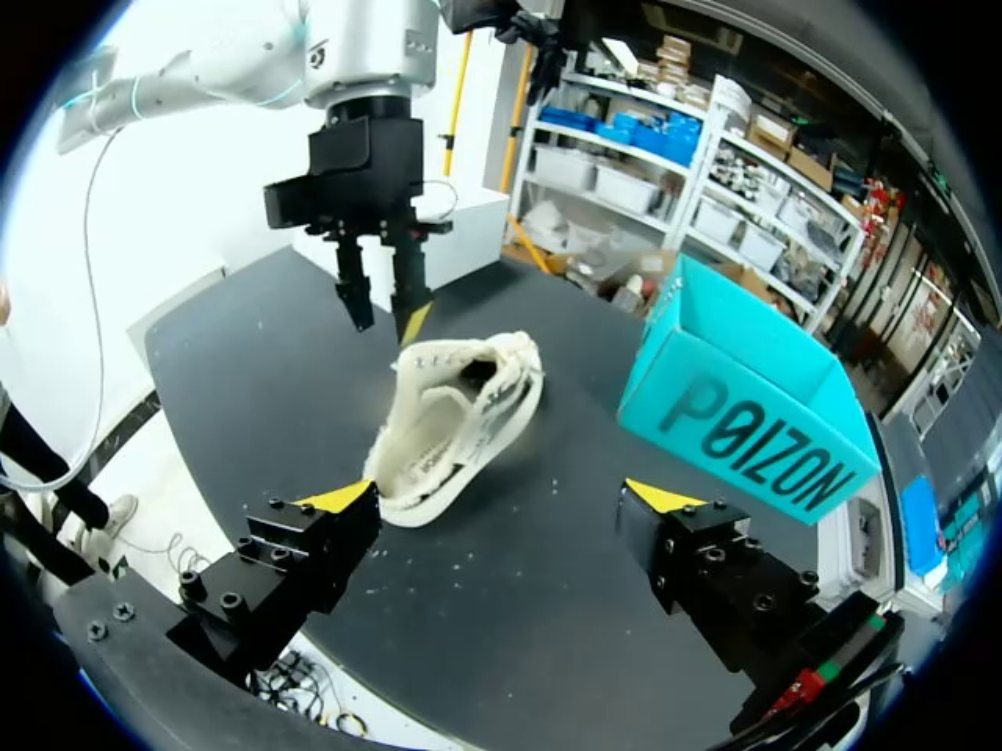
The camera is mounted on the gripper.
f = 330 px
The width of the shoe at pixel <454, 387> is eleven centimetres.
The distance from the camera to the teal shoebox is twenty-nine centimetres.
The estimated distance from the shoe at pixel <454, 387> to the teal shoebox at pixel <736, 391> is thirty centimetres.
